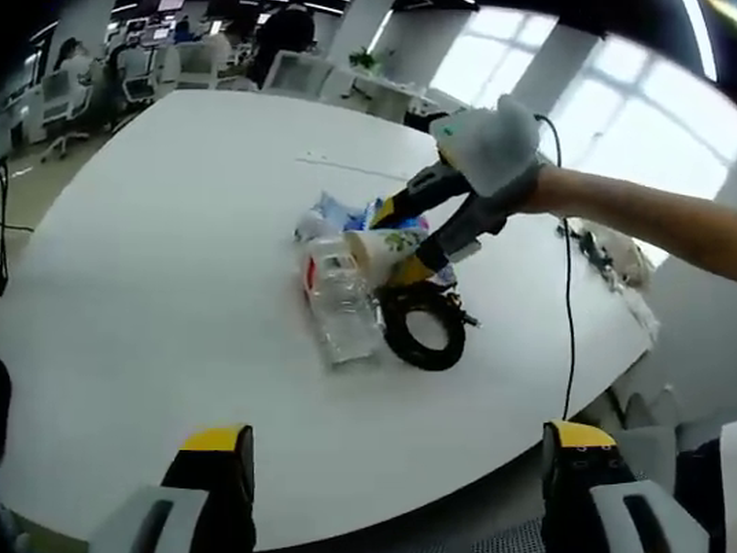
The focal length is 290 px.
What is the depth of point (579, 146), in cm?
195.8
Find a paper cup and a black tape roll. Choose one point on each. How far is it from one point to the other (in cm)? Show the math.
Paper cup: pixel (378, 249), depth: about 27.8 cm
Black tape roll: pixel (398, 302), depth: about 33.8 cm
Gap in the image plane: about 5.6 cm
Depth gap = 33.8 - 27.8 = 6.0 cm
Straight-line distance = sqrt(gap in the image plane^2 + depth gap^2) = sqrt(5.6^2 + 6.0^2) = 8.2 cm
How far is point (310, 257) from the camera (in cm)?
27.1
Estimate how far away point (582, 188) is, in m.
0.203
